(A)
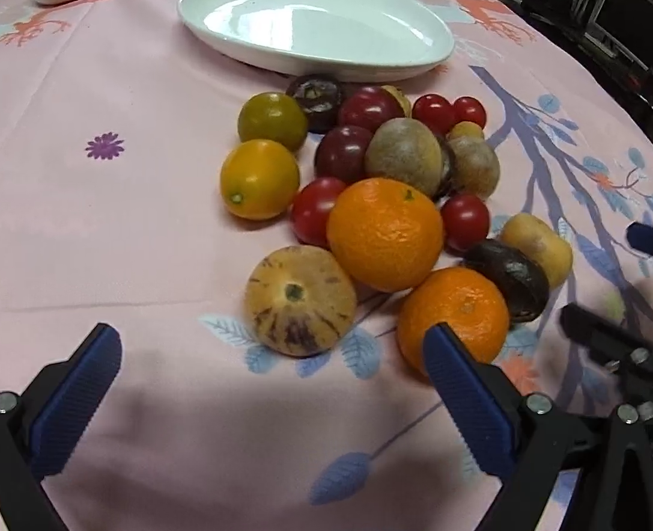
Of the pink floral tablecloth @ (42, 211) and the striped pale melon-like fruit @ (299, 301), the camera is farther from the pink floral tablecloth.
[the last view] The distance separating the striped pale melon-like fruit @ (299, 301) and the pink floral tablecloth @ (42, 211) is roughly 148 millimeters.
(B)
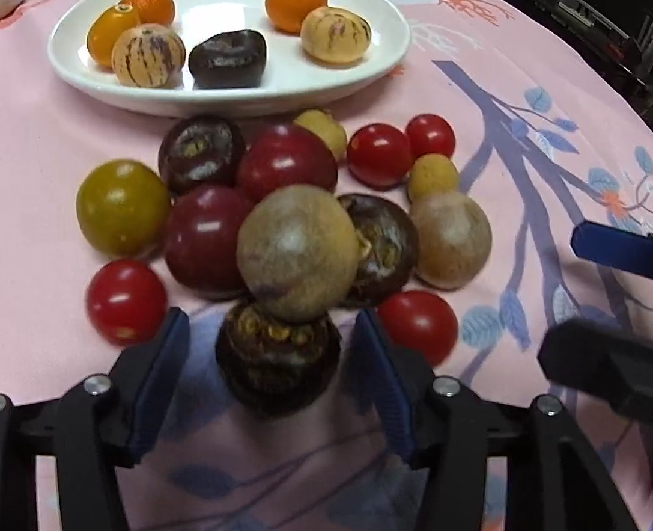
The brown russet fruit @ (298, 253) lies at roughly 95 millimeters from the camera.
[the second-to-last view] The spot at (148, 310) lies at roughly 143 millimeters from the camera.
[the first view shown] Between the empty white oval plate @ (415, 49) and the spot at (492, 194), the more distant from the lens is the empty white oval plate @ (415, 49).
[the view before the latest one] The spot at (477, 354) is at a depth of 129 millimeters.
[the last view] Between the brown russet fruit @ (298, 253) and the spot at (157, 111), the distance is 116 millimeters.
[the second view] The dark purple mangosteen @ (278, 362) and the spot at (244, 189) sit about 69 millimeters from each other.
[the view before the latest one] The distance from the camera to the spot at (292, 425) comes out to 132 millimeters.
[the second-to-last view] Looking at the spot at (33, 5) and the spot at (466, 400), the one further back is the spot at (33, 5).
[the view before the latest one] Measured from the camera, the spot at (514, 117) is 286 millimeters away.
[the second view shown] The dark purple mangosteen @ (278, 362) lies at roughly 104 millimeters from the camera.
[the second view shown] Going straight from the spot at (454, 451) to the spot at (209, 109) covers 159 millimeters.
